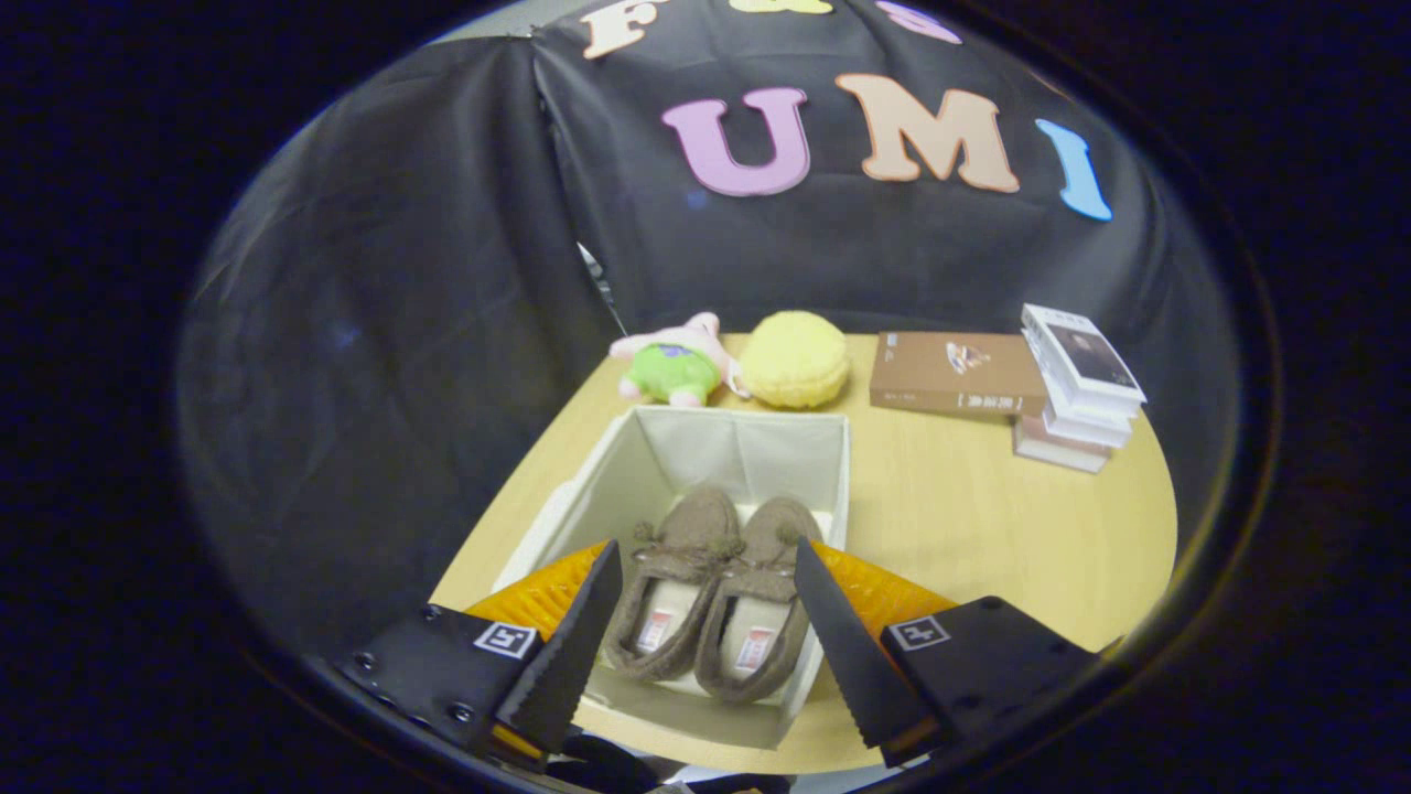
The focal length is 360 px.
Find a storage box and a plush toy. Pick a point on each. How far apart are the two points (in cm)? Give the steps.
Storage box: at (668, 450), depth: about 35.5 cm
Plush toy: at (684, 362), depth: about 51.5 cm
Difference across the image: about 12.5 cm
Depth difference = 51.5 - 35.5 = 16.0 cm
Distance = sqrt(difference across the image^2 + depth difference^2) = sqrt(12.5^2 + 16.0^2) = 20.3 cm
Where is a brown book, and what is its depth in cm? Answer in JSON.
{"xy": [943, 373], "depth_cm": 44.7}
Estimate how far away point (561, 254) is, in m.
0.72
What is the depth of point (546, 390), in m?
0.72
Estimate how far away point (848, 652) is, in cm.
7.6
